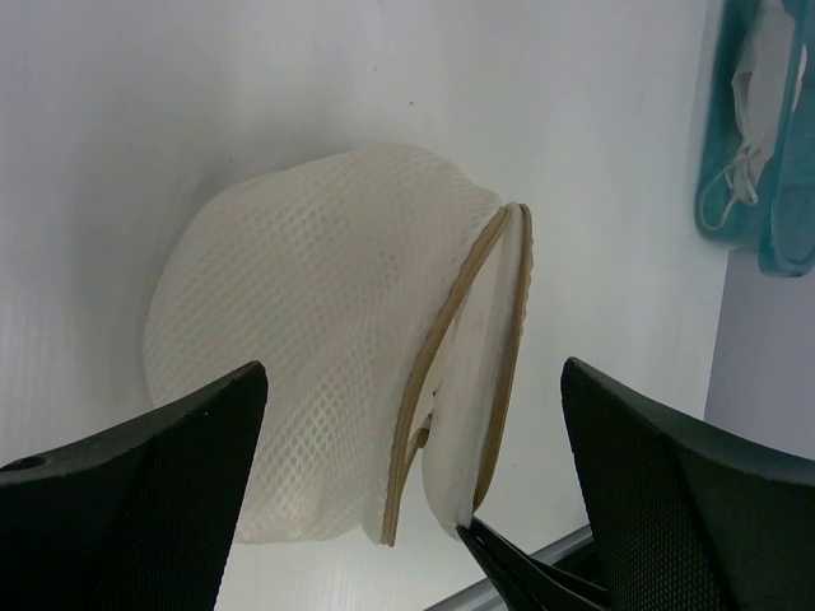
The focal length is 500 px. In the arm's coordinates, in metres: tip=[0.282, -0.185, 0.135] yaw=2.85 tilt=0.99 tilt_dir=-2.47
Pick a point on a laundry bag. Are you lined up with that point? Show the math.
Laundry bag: at (306, 330)
Going straight down, the gripper lands at: (292, 336)
Error right in the image ≈ 0.006 m
Error up in the image ≈ 0.002 m
Image right, in the arm's axes = (cos(yaw), sin(yaw)) = (cos(2.85), sin(2.85)) = (-0.958, 0.287)
Image up, in the arm's axes = (-sin(yaw), cos(yaw)) = (-0.287, -0.958)
Move = error right * image right + error up * image up = 0.006 * (-0.958, 0.287) + 0.002 * (-0.287, -0.958) = (-0.006, 0.000) m
New position = tip + move = (0.282, -0.185) + (-0.006, 0.000) = (0.276, -0.185) m
Length of the move = sqrt((-0.006)^2 + 0.000^2) = 0.006 m
Lined up (within 0.02 m)? 0.006 < 0.02, so yes
